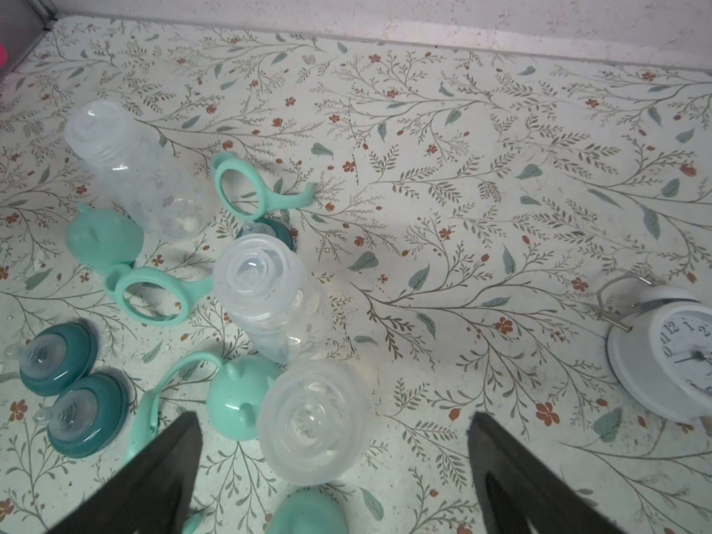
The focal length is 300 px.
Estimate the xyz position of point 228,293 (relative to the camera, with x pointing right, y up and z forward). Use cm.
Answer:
(-7.7, -1.4, 17.4)

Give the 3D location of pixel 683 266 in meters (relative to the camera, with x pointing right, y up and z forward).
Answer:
(0.335, 0.000, 0.331)

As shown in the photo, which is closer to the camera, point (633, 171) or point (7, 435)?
point (7, 435)

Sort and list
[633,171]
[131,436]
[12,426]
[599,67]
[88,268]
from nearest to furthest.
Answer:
[131,436] → [12,426] → [88,268] → [633,171] → [599,67]

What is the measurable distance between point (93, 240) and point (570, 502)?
1.330 feet

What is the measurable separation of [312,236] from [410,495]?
0.251m

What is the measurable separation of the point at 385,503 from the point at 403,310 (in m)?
0.157

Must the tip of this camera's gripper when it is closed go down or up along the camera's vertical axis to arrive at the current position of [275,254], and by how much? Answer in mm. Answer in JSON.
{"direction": "up", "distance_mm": 56}

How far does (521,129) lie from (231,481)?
0.497 metres

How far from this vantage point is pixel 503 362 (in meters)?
0.297

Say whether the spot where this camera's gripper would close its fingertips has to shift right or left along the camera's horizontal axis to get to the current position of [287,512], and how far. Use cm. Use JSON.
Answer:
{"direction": "left", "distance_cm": 4.7}

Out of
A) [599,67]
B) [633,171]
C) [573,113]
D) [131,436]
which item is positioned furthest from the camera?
[599,67]

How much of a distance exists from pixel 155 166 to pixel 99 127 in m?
0.048

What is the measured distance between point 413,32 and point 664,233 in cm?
43.1

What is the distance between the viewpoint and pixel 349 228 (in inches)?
13.85

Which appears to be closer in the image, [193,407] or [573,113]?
[193,407]

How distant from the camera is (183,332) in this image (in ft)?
1.015

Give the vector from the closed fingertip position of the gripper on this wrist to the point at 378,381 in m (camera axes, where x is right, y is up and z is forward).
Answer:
(0.027, -0.053, 0.195)

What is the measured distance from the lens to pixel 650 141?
39.2 centimetres

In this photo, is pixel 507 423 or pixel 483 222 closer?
pixel 507 423

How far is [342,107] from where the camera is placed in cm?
42.3

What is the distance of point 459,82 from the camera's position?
438 mm

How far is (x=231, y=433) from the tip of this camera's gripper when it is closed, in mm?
192

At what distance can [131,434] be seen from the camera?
0.253 meters

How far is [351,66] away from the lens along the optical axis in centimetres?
45.4

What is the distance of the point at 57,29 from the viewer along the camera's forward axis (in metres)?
0.508

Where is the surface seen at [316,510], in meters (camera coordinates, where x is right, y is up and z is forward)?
(-0.031, -0.174, 0.231)
